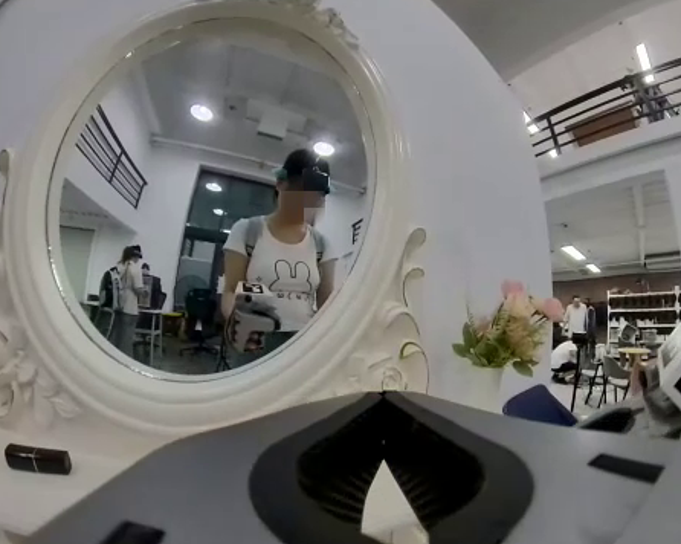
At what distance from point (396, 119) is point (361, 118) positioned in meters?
0.060

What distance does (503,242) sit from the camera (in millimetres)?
498

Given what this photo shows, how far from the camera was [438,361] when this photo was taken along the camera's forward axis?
0.354 metres

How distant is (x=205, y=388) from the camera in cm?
21.4

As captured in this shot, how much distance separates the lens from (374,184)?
1.108ft

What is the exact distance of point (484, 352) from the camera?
290 mm

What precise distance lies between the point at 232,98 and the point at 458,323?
53.8 cm

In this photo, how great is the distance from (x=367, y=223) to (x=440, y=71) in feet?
1.860

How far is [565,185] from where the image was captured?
1823mm

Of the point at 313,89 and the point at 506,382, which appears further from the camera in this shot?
the point at 506,382

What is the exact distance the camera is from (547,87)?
98.46 inches

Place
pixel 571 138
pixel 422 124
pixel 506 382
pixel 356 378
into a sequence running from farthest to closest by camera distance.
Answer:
pixel 571 138
pixel 506 382
pixel 422 124
pixel 356 378

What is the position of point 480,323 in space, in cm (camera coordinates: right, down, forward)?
(20.7, 7.8, 30.1)

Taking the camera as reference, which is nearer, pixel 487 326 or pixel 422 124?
pixel 487 326

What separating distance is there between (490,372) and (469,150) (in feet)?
1.678

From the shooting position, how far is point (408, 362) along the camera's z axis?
31.4cm

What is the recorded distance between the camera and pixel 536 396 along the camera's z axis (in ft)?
1.627

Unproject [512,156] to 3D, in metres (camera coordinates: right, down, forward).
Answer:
(0.575, -0.407, 0.608)

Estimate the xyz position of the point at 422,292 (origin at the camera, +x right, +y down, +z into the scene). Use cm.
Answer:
(13.1, 3.4, 35.4)

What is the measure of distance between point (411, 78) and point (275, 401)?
65.5cm

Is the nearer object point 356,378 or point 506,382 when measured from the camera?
point 356,378

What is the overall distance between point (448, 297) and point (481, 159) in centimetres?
40.6

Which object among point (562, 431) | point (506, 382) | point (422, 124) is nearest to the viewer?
point (562, 431)
